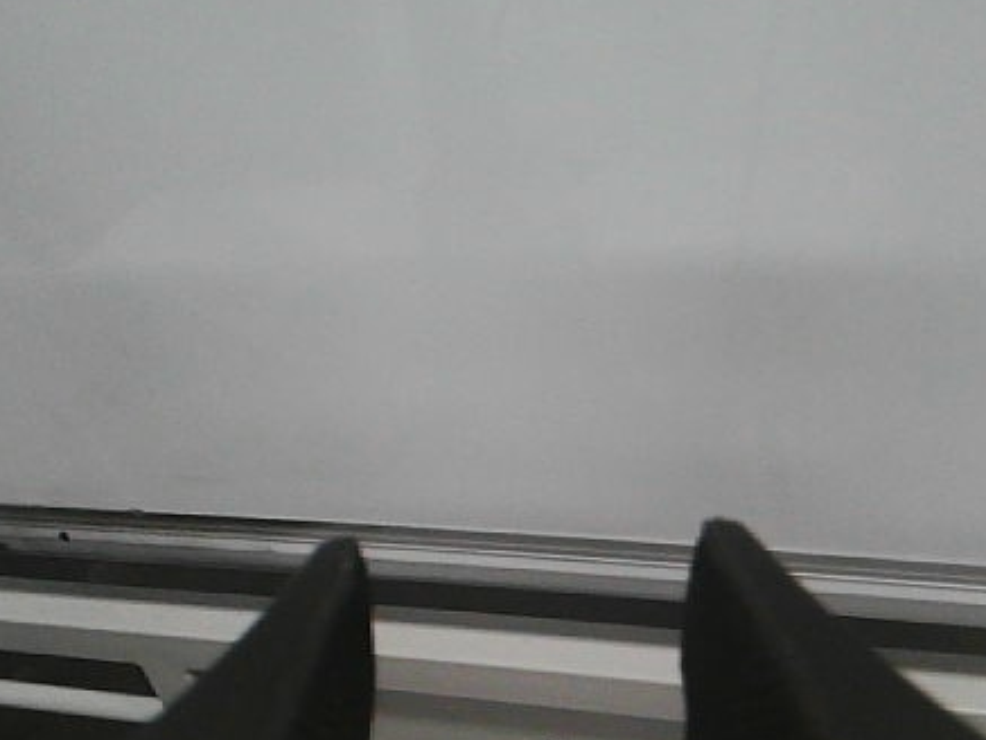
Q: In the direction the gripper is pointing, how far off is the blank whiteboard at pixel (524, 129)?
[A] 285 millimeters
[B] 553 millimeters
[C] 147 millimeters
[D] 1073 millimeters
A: [C] 147 millimeters
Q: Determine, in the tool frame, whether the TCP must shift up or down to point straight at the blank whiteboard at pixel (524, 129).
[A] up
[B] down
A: [A] up
